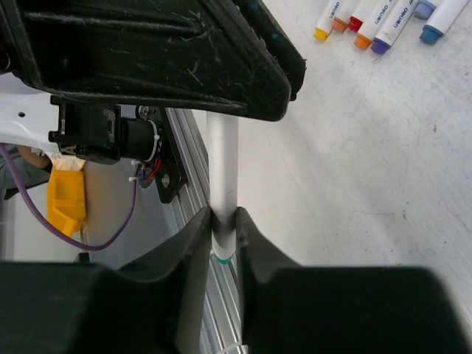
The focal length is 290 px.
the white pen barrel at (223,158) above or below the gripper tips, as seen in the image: above
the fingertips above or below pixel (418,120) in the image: below
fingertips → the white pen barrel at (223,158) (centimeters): 3.6
